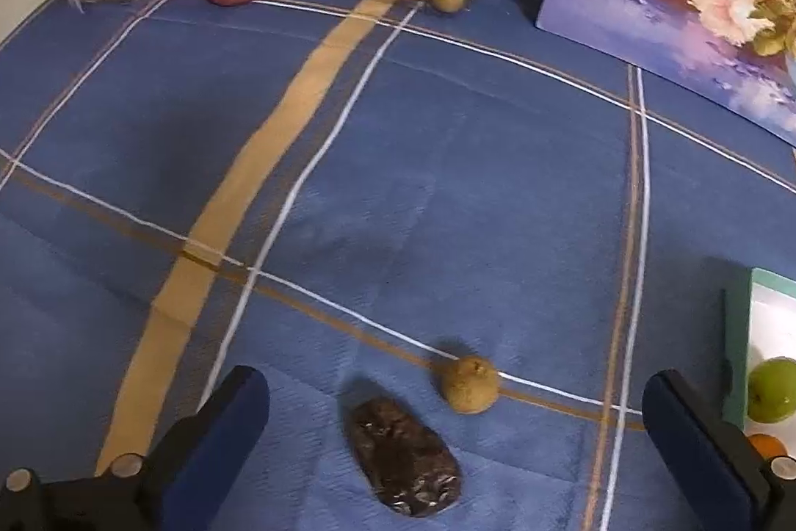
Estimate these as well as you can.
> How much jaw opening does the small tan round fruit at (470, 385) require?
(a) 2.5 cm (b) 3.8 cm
(a)
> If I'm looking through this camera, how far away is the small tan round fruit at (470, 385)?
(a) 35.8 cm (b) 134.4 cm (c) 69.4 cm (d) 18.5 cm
(d)
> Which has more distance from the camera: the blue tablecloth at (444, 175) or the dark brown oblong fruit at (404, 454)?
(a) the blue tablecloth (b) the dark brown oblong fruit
(a)
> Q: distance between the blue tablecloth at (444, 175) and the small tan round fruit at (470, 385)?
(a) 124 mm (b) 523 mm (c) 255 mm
(a)
